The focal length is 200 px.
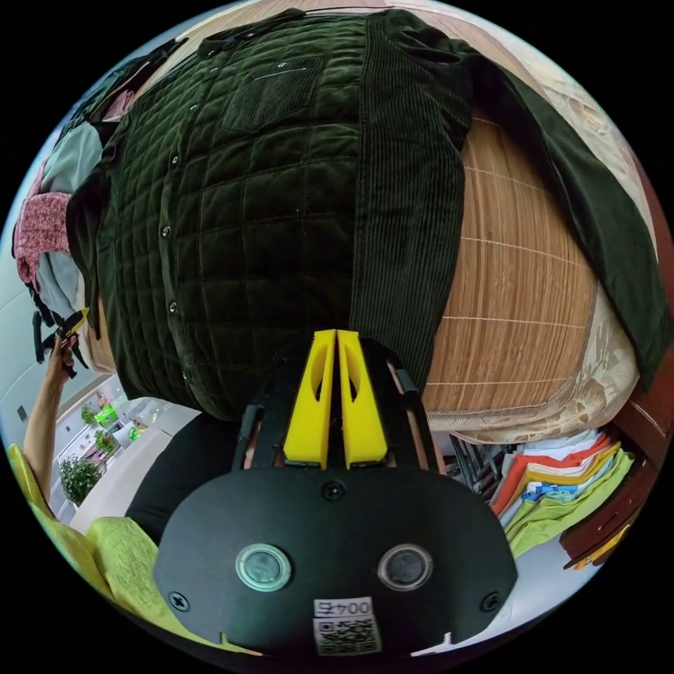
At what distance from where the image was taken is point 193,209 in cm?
14.4

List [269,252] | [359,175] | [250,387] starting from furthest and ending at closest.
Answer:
[250,387] > [269,252] > [359,175]

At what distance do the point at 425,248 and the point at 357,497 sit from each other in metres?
0.144

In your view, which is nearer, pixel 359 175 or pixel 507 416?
pixel 359 175

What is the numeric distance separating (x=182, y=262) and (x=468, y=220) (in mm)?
289

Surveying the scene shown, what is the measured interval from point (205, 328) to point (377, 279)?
0.622ft

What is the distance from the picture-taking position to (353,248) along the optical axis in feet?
0.459

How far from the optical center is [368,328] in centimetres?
15.8

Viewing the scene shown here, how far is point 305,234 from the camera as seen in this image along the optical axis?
141 mm

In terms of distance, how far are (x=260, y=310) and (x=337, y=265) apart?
0.271 feet

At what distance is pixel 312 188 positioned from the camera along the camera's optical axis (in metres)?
0.124

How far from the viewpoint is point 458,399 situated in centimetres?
18.7

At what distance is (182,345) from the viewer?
204 millimetres

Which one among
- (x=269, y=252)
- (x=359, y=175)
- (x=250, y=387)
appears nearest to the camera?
(x=359, y=175)

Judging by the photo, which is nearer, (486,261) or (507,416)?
(486,261)

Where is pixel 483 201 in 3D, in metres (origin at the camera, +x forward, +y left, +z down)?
(0.119, -0.129, -0.124)

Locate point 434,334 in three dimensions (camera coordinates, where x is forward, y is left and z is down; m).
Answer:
(0.147, -0.077, -0.006)

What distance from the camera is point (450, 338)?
0.168 m

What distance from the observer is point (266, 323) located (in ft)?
0.580

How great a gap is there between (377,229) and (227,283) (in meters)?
0.144

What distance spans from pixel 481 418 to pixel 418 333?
15.7 cm

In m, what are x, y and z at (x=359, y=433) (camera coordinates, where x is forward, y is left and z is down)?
(0.065, -0.008, 0.033)
